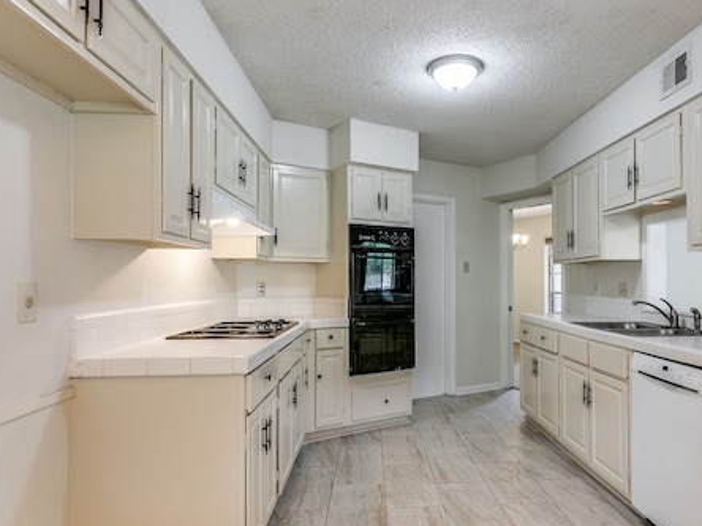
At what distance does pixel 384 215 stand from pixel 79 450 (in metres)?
2.56

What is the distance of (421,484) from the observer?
2.60 m

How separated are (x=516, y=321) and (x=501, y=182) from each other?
365cm

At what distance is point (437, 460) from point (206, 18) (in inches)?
115

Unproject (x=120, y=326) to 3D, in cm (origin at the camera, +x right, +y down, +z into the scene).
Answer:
(-98, 28, 206)

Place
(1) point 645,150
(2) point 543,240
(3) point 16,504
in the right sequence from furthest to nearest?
(2) point 543,240 > (1) point 645,150 > (3) point 16,504

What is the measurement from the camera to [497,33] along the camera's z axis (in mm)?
2262

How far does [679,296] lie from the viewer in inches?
101

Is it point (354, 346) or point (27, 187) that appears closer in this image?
point (27, 187)

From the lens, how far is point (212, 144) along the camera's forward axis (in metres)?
2.39

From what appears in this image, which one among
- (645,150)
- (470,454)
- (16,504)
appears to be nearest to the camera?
(16,504)

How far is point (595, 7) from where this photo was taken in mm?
1976

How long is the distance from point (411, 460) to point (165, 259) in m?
2.02

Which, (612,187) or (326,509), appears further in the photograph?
(612,187)

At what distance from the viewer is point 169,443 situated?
5.76 ft

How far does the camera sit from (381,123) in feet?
11.9

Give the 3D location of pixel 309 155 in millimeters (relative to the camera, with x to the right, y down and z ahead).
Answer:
(-321, -886, 3747)

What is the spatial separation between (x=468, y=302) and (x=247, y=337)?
2.89m

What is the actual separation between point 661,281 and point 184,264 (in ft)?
10.2

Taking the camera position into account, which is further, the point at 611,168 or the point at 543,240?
the point at 543,240

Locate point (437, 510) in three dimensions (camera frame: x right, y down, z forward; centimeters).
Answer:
(47, 133, 229)

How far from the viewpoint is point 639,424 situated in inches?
78.4

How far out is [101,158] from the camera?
5.91 feet
